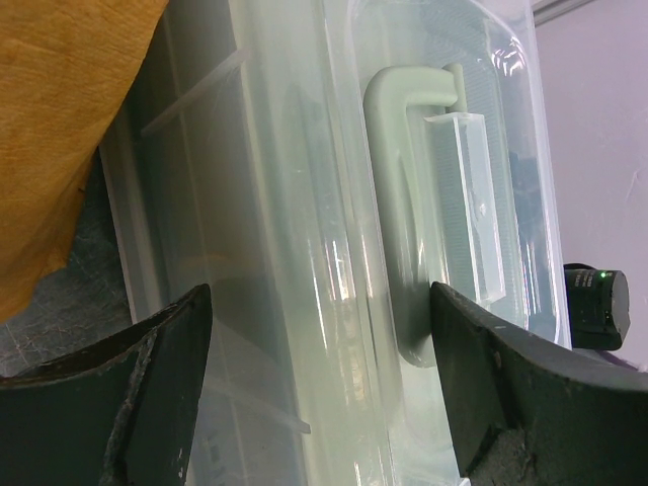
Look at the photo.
Has pixel (611, 148) got more than 90 cm of space between it and the camera? Write 1 for yes and 0 for no.
Answer: 0
Where along the depth axis is pixel (213, 123), counting from the camera? (Unit: cm)
Answer: approx. 12.8 cm
Could you estimate how far pixel (578, 183) is from the camera? (Unit: cm)
Answer: approx. 67.6 cm
How far is pixel (557, 34) from pixel (632, 358)? (Unit: cm)
Answer: approx. 56.6 cm
Pixel (632, 358) — depth? (Unit: cm)
Answer: approx. 66.9 cm
